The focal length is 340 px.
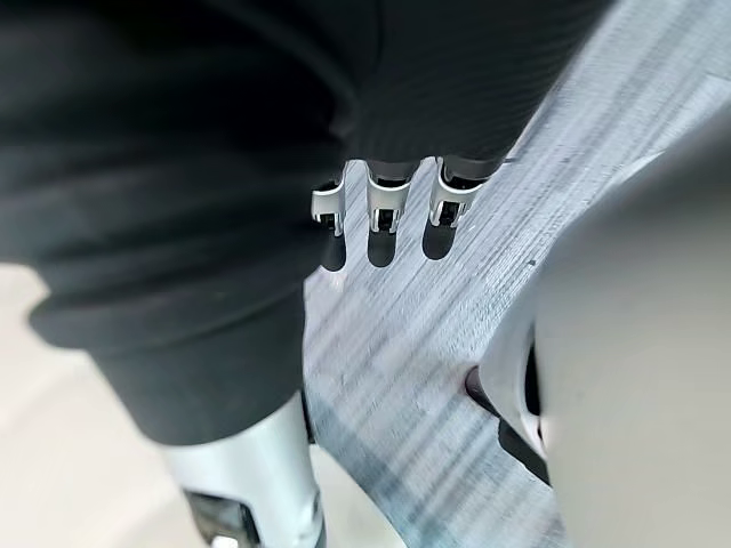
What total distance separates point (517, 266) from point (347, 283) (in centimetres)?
30.1

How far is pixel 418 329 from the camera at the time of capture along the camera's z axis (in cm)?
59.7

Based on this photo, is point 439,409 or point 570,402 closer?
point 570,402

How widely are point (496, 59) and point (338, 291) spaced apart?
2.044 ft

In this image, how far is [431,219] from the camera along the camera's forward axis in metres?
0.172

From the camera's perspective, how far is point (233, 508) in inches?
2.59

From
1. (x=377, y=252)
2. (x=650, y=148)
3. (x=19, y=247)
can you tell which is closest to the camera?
(x=19, y=247)

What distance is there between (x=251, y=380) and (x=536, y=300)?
73 millimetres

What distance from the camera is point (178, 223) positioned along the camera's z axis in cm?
4.6

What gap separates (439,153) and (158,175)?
68 millimetres

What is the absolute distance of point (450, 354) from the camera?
1.863ft

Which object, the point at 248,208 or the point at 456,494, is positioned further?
the point at 456,494

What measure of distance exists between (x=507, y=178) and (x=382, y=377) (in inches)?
15.82

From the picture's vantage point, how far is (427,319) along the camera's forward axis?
1.951ft

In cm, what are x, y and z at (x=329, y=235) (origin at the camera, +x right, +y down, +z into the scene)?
(-0.5, -1.1, 6.8)

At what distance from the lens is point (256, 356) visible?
0.061m

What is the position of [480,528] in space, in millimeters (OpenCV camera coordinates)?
(180, 350, 507)

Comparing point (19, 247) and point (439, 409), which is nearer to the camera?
point (19, 247)

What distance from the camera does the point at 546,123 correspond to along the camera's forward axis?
0.570m

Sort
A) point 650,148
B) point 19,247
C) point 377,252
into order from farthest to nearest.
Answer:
point 650,148
point 377,252
point 19,247

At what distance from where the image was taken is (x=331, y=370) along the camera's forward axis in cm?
65.0

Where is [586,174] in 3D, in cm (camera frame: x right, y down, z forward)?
(35.4, -17.8, 53.2)

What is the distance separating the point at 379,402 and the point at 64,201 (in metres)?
0.602
